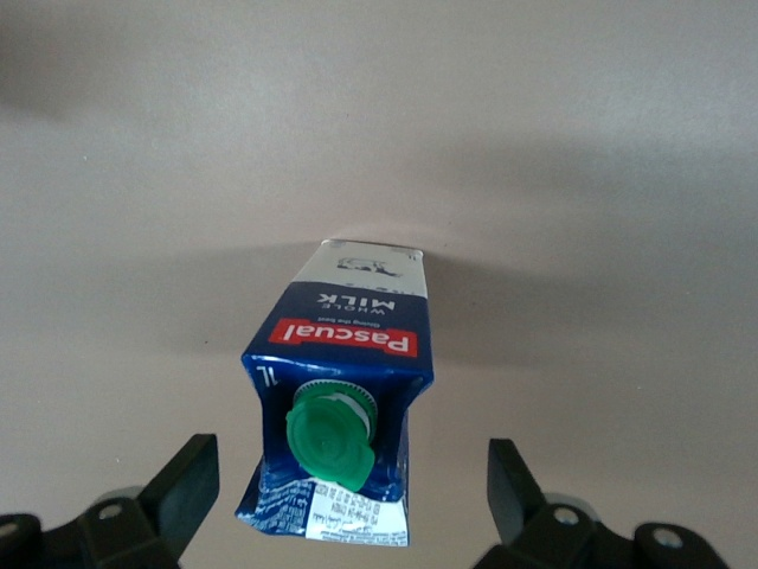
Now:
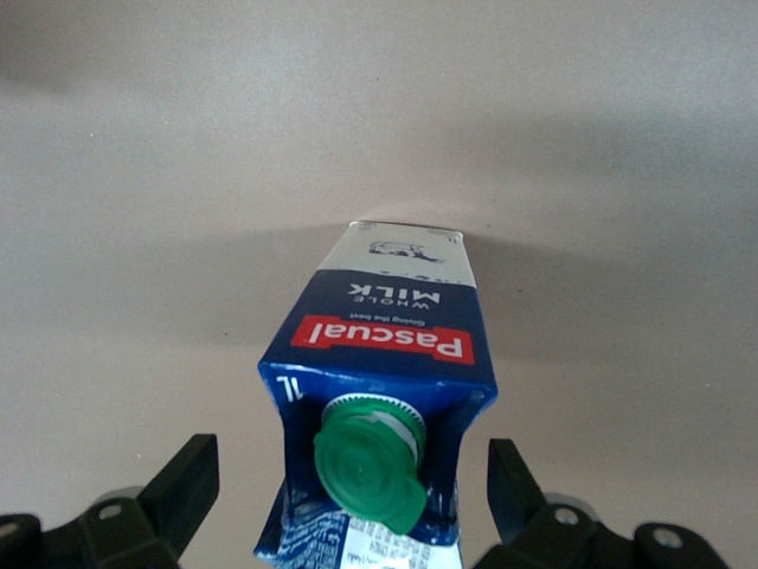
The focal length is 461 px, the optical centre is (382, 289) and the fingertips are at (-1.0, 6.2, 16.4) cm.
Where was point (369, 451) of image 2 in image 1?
[330, 424]
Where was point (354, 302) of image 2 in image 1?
[322, 308]
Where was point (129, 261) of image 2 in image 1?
[116, 274]
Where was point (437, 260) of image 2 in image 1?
[396, 274]
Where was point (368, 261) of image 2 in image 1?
[336, 275]
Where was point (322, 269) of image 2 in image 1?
[296, 281]
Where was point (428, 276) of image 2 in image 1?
[386, 288]
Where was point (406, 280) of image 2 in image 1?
[367, 291]
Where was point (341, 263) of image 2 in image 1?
[312, 276]
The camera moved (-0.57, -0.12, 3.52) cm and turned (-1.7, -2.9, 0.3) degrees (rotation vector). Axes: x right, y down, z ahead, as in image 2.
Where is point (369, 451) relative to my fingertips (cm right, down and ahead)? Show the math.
In image 1: (330, 424)
Lens distortion: small
Without the rotation = (330, 424) rotated by (1.7, 2.9, -0.3) degrees = (355, 409)
Shift in y = 409 - 451 = -42 px
Pixels from centre = 409 - 289 = 120 px
Depth = (focal length * move down - pixels from centre * move ahead) / shift = (461 * (-0.12) - 120 * 3.52) / (-42) = (-55.32 - 422.4) / (-42) = -477.72 / (-42) = 11.4 cm
Right of the camera = (x - centre x) * depth / focal length = (369 - 382) * 11.4 / 461 = -0.3 cm
Down from the camera = (y - centre y) * depth / focal length = (451 - 289) * 11.4 / 461 = 4.0 cm
Offset = (right, down, depth) - fingertips = (-0.3, 4.0, 11.4) - (-1.0, 6.2, 16.4) = (0.7, -2.2, -5.0) cm
Is that point where the fingertips would close? no
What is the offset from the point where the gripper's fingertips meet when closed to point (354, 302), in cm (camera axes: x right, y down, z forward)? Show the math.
In image 1: (322, 308)
Lens distortion: small
Without the rotation = (322, 308) rotated by (1.7, 2.9, -0.3) degrees = (346, 294)
Shift in x = 346 - 354 = -8 px, too small to triangulate
Depth by eye ≈ 16.7 cm
Right of the camera = (x - centre x) * depth / focal length = (354 - 382) * 16.7 / 461 = -1.0 cm
Down from the camera = (y - centre y) * depth / focal length = (302 - 289) * 16.7 / 461 = 0.5 cm
Offset = (right, down, depth) - fingertips = (-1.0, 0.5, 16.7) - (-1.0, 6.2, 16.4) = (0.0, -5.7, 0.3) cm
Is that point where the fingertips would close? no
